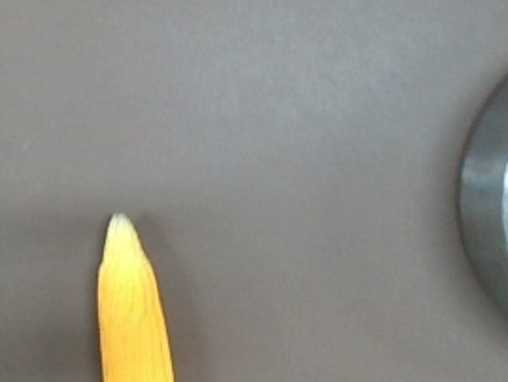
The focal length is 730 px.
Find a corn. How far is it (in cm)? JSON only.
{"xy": [138, 375], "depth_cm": 49.1}
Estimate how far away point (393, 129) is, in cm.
50.8
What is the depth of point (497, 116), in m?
0.478
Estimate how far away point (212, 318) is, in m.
0.534
